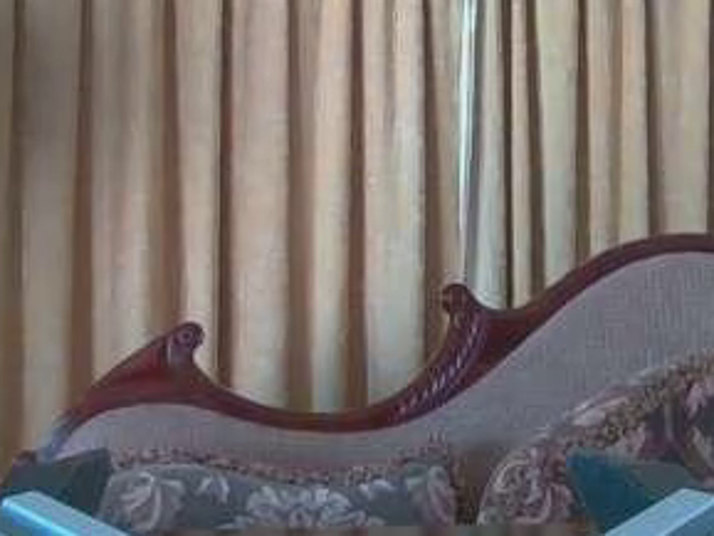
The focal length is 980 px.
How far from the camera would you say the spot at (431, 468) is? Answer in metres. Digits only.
1.831
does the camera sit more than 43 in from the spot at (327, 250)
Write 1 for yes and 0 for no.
1
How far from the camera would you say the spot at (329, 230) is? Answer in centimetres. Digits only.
255.1
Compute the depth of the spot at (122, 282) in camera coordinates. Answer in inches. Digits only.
97.5
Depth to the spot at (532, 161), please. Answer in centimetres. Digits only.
264.3
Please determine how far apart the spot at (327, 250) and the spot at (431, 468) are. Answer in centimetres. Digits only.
86.0
